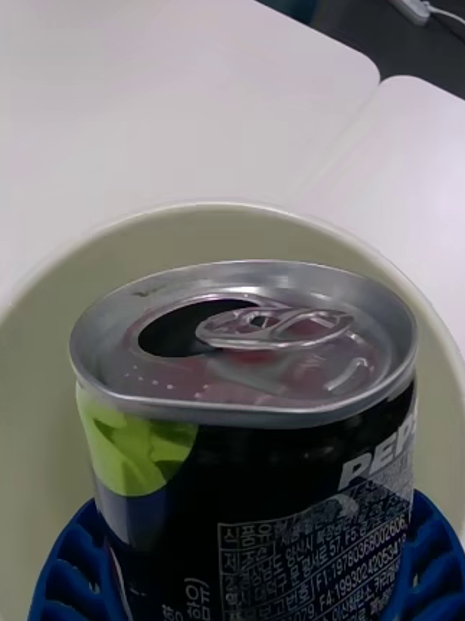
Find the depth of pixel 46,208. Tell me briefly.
About 531 mm from the camera.
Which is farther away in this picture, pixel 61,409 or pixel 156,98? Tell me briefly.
It would be pixel 156,98.
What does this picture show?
An opened, slightly dented drink can is held between the blue fingers of a gripper above a round, pale container, with white tabletops behind it.
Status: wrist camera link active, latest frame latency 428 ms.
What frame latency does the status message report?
428 ms
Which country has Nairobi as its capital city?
Nairobi is the capital of Kenya.
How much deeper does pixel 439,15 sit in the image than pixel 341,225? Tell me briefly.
Pixel 439,15 is 1418 mm farther back.
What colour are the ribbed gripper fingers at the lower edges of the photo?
Dark blue
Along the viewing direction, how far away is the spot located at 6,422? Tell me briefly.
Close to 247 mm.
